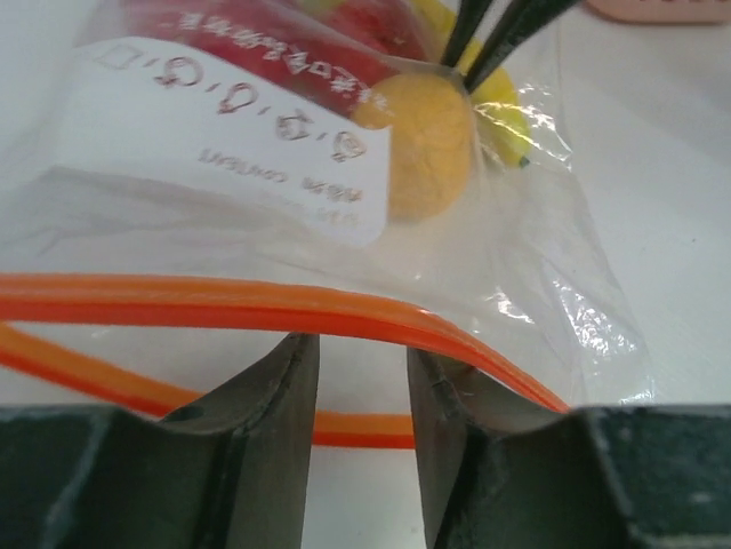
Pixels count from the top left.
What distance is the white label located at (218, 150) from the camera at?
Approximately 5.4 inches.
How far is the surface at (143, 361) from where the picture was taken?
I'd say 6.8 inches.
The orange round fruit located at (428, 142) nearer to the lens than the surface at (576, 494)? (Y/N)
N
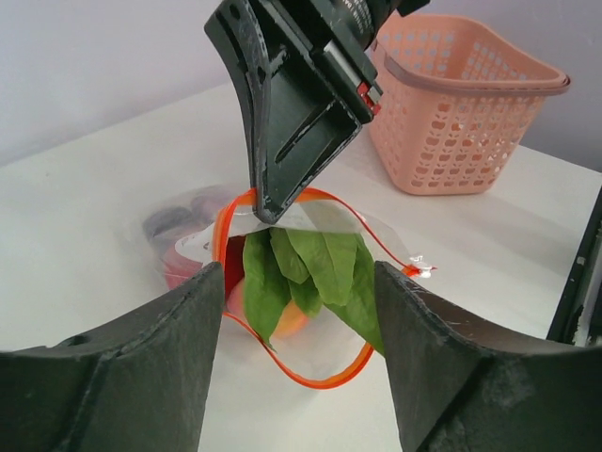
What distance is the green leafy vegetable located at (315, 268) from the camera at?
Approximately 9.8 inches.
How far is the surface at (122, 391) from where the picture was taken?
I'd say 2.6 inches.
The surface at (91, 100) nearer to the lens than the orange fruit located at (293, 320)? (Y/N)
N
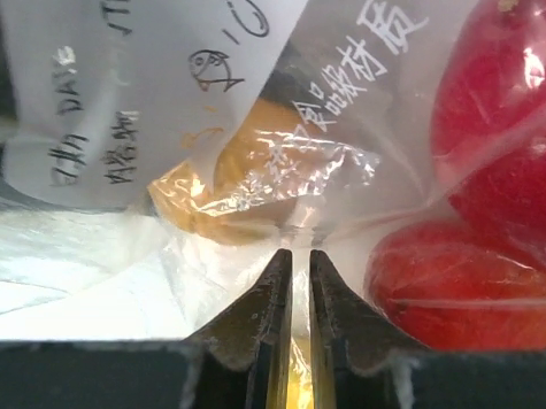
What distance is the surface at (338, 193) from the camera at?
Approximately 6.0 inches.
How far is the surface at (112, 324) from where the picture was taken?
I'd say 7.6 inches.
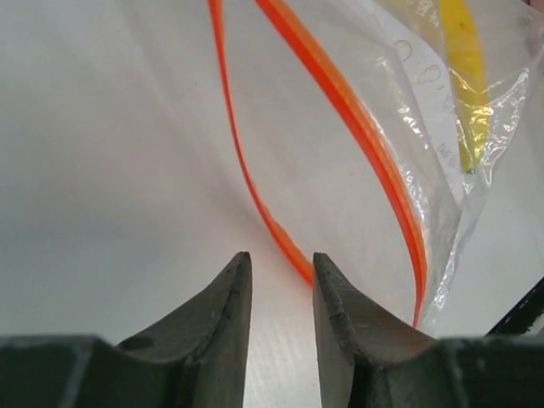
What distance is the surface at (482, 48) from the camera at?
Approximately 11.3 inches.
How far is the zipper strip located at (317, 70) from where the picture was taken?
I'd say 5.2 inches.
